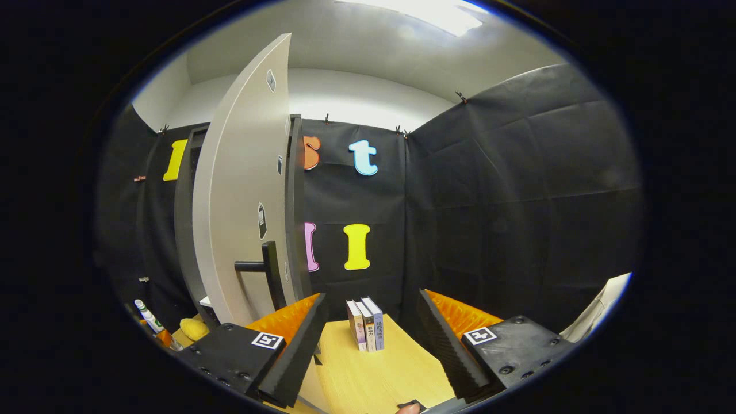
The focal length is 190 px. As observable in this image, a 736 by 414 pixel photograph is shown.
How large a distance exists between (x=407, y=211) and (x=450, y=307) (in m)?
1.07

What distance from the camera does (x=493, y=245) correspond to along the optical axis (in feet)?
1.93

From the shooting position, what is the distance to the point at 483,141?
62.3 cm

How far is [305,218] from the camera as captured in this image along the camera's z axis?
94.5 cm

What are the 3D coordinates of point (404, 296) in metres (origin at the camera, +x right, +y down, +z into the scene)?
(0.236, 0.647, 1.086)

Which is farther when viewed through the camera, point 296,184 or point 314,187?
point 314,187

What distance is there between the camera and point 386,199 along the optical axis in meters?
1.13

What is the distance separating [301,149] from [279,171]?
231 mm

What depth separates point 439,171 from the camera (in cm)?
90.9

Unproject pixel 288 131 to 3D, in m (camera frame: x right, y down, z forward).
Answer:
(-0.204, -0.229, 0.393)

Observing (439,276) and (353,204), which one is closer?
(439,276)

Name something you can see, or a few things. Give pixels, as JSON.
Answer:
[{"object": "bottle", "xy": [146, 316]}, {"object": "wooden table", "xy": [368, 374]}, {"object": "door", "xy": [241, 190]}]

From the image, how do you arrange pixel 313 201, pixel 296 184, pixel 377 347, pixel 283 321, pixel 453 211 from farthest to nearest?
pixel 313 201
pixel 453 211
pixel 377 347
pixel 296 184
pixel 283 321

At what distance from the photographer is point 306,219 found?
946 millimetres

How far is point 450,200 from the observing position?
0.83 metres

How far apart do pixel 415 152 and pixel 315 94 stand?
907 millimetres

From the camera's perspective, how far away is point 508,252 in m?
0.52

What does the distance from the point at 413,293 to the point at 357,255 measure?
1.489 feet
